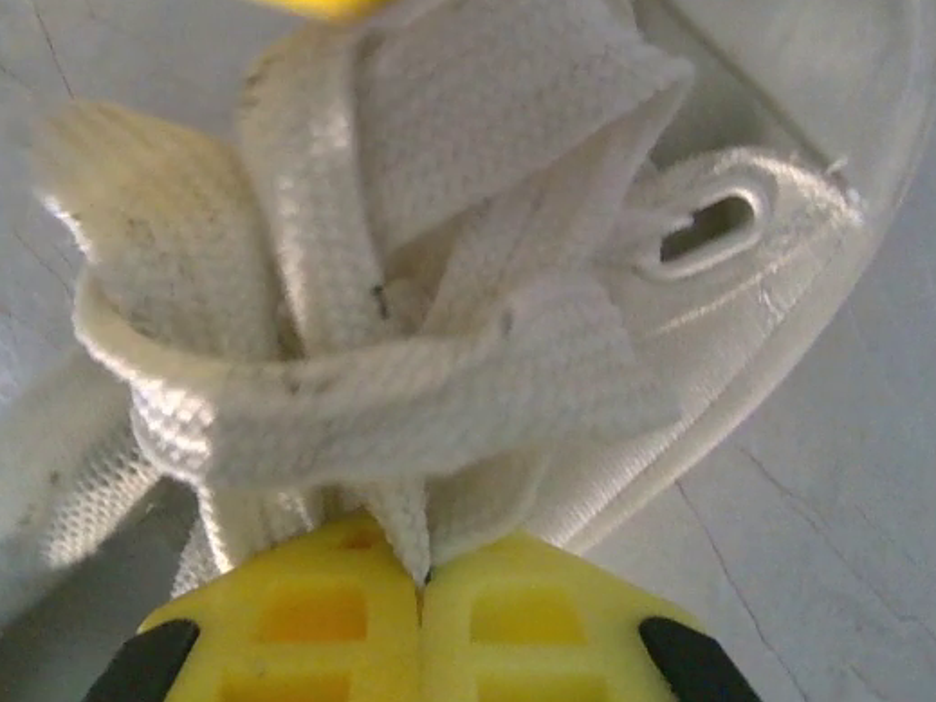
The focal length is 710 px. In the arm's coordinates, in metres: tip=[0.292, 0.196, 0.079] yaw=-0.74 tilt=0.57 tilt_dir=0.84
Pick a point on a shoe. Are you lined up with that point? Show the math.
Shoe: pixel (529, 222)
Spot straight below the gripper: (420, 468)
Error right in the picture ≈ 0.011 m
Error up in the picture ≈ 0.037 m
Picture right, in the arm's axes = (cos(yaw), sin(yaw)) = (cos(-0.74), sin(-0.74)) = (0.738, -0.674)
Picture up, in the arm's axes = (-sin(yaw), cos(yaw)) = (0.674, 0.738)
Move = error right × picture right + error up × picture up = 0.011 × (0.738, -0.674) + 0.037 × (0.674, 0.738) = (0.033, 0.020) m
New position = tip + move = (0.292, 0.196) + (0.033, 0.020) = (0.325, 0.216) m
Length of the move = √(0.033² + 0.020²) = 0.039 m
Lined up (within 0.02 m)? 0.039 ≥ 0.02, so no
